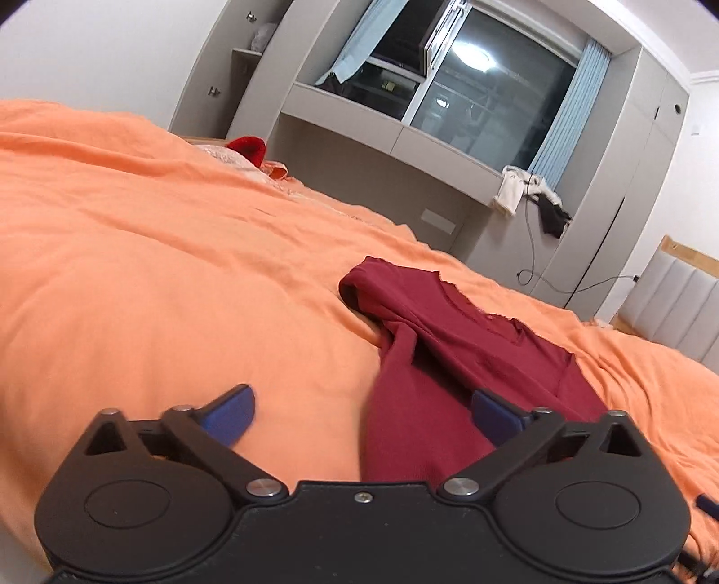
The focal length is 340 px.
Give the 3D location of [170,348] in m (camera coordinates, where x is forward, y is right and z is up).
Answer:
(0.134, -0.090, -0.017)

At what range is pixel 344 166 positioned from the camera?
2254 mm

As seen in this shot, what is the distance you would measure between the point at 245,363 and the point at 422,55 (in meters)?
2.263

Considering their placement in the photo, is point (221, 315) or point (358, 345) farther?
point (358, 345)

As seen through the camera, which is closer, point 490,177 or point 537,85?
point 490,177

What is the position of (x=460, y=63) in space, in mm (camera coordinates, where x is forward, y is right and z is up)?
(2146, 787, 2055)

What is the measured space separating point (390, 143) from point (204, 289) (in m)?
1.815

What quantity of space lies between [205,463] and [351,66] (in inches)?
93.49

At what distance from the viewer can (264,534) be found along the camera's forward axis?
0.049 meters

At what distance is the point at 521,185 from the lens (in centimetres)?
168.8

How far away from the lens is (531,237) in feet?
5.914

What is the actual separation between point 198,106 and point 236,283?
216.6 centimetres

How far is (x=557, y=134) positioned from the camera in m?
1.921

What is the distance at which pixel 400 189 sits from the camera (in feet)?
7.534

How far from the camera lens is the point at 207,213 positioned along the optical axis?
1.107 feet

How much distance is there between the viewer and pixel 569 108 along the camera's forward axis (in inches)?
71.81

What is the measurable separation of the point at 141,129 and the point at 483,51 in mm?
2848

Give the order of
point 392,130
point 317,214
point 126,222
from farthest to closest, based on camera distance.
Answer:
point 392,130, point 317,214, point 126,222

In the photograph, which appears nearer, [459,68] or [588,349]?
[588,349]

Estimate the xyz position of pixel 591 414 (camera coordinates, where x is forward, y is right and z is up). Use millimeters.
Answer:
(345, 290, -134)

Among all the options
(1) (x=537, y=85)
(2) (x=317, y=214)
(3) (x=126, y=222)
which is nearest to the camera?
(3) (x=126, y=222)

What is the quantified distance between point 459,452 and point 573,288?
2.140 metres

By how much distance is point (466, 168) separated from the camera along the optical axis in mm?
1727
